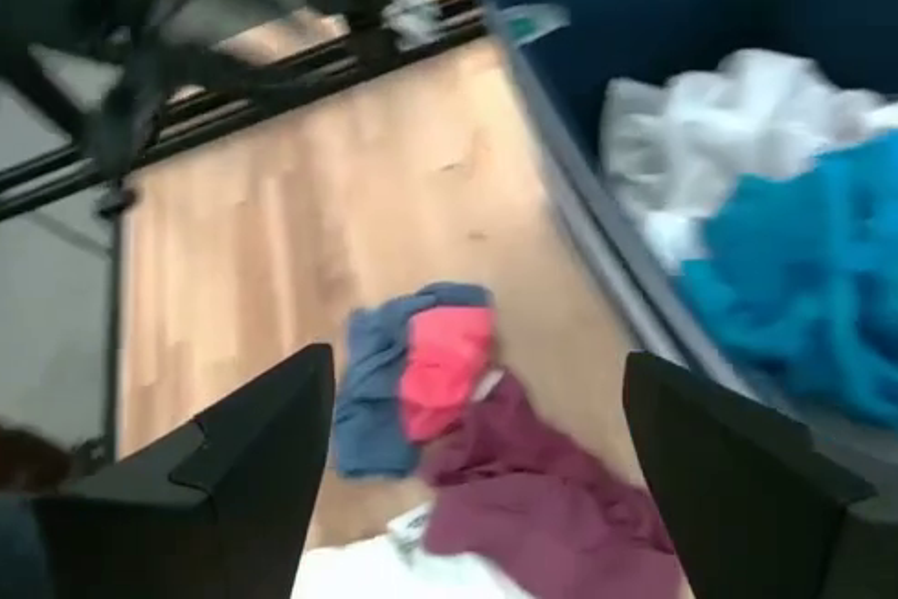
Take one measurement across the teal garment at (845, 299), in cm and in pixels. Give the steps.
Actual size ≈ 12.5 cm
Edge pixels: (845, 149), (845, 412)
Size in pixels = 412 − 149 = 263 px
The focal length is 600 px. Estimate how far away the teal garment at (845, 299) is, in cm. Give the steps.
Distance = focal length × actual size ÷ size in pixels = 600 × 12.5 ÷ 263 = 28.5 cm
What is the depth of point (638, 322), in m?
0.417
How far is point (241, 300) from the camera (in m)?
0.635
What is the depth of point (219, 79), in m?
0.312
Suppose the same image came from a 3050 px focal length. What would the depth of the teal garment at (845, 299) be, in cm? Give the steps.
Distance = focal length × actual size ÷ size in pixels = 3050 × 12.5 ÷ 263 = 145.0 cm
